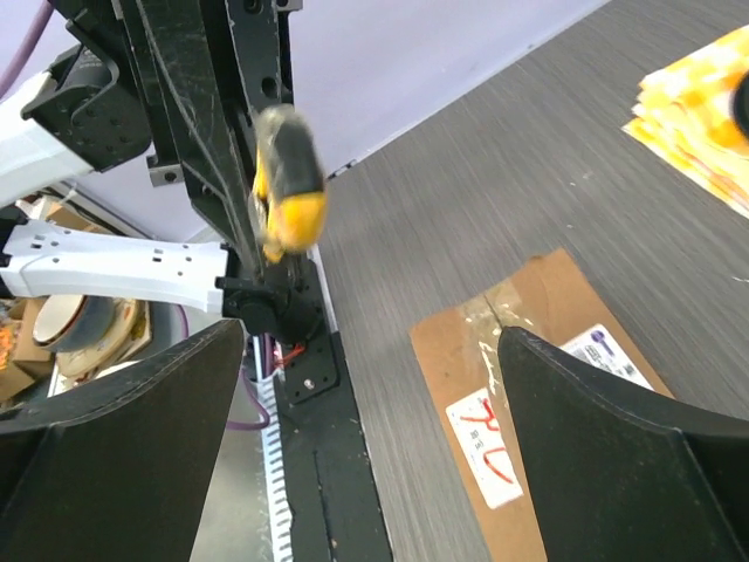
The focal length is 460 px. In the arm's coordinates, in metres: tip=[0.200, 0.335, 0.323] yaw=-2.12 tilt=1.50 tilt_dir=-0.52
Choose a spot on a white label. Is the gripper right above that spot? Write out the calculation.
White label: at (474, 422)
Spot straight below the gripper: (544, 496)
Gap right in the image ≈ -0.025 m
Gap up in the image ≈ 0.037 m
Image right, in the arm's axes = (cos(yaw), sin(yaw)) = (cos(-2.12), sin(-2.12)) = (-0.522, -0.853)
Image up, in the arm's axes = (-sin(yaw), cos(yaw)) = (0.853, -0.522)
Move = gap right × image right + gap up × image up = -0.025 × (-0.522, -0.853) + 0.037 × (0.853, -0.522) = (0.045, 0.002) m
New position = tip + move = (0.200, 0.335) + (0.045, 0.002) = (0.245, 0.337) m
Length of the move = √(0.045² + 0.002²) = 0.045 m
Lined up (within 0.02 m)? 0.045 ≥ 0.02, so no
